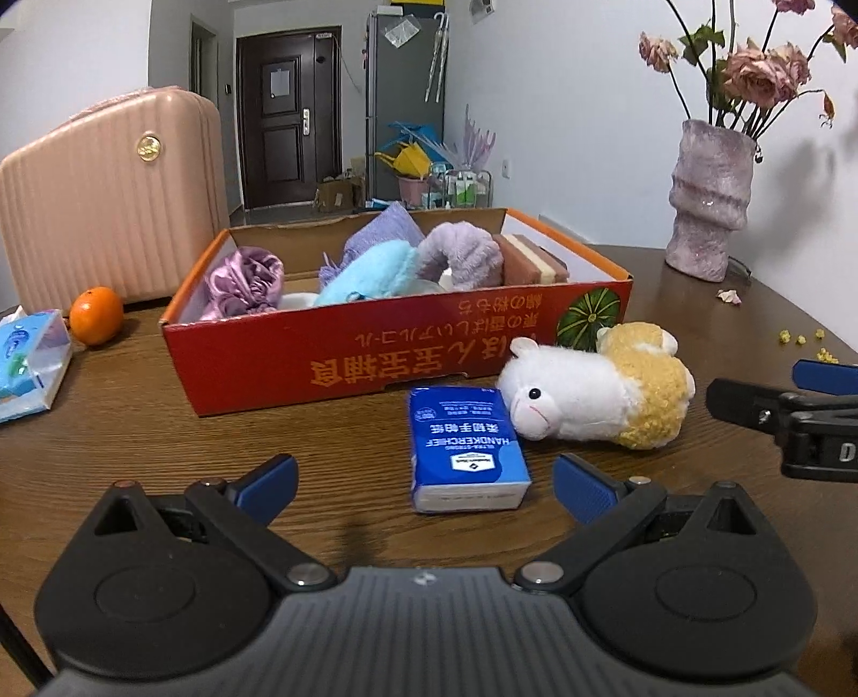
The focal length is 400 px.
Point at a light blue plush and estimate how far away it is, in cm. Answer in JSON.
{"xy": [385, 269], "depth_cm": 23.9}
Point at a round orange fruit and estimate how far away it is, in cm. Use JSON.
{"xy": [96, 316], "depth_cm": 29.3}
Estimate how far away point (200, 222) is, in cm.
35.7
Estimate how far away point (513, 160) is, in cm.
161.5
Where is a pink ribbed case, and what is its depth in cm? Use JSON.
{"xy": [138, 241], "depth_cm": 33.1}
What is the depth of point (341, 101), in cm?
378.3
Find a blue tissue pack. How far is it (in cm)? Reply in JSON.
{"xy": [466, 453], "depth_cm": 18.8}
